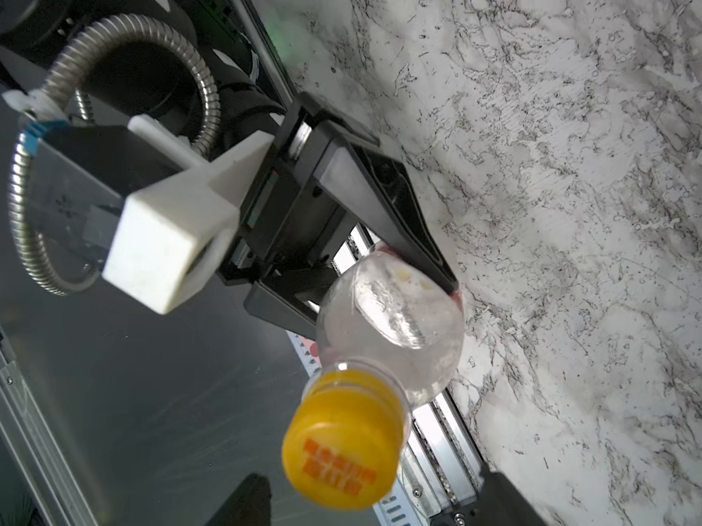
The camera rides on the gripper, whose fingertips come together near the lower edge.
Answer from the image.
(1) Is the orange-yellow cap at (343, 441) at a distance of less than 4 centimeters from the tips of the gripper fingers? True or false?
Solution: true
